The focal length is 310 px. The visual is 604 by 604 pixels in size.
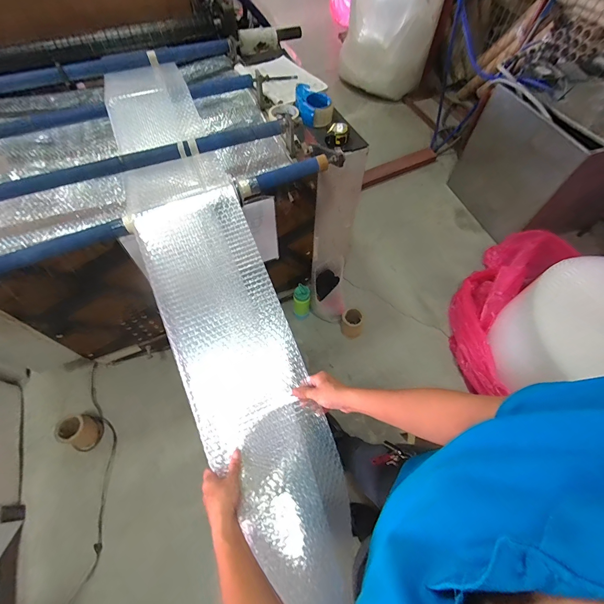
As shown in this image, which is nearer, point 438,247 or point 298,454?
point 298,454

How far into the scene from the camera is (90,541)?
1.049m

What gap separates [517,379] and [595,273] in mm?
477

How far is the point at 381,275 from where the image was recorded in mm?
1587

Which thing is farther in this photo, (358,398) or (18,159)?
(18,159)

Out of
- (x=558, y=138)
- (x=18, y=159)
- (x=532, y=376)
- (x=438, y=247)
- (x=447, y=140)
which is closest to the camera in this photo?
(x=18, y=159)

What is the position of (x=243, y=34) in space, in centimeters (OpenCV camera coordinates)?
(-22.4, -102.4, 117.7)

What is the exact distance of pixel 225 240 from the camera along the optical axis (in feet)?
2.124

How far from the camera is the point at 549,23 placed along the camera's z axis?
1849 millimetres

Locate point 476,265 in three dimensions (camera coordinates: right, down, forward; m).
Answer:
(0.970, -0.206, 1.711)

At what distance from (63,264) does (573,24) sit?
2.776 m

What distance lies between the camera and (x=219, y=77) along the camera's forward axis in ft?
3.721

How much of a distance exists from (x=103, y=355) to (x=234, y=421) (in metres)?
0.886

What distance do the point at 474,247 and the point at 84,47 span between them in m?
1.930

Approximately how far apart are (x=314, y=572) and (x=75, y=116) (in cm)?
138.6

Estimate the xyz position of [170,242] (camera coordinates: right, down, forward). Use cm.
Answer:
(-26.6, -12.2, 62.4)

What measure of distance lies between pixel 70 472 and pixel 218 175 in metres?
1.224

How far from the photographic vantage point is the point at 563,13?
1.764 meters

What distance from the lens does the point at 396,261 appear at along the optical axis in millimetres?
1615

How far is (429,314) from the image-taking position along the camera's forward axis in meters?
1.472

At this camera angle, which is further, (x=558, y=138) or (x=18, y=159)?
(x=558, y=138)

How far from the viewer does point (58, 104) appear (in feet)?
3.401

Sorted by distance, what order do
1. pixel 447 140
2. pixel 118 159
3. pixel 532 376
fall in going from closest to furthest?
pixel 118 159 → pixel 532 376 → pixel 447 140
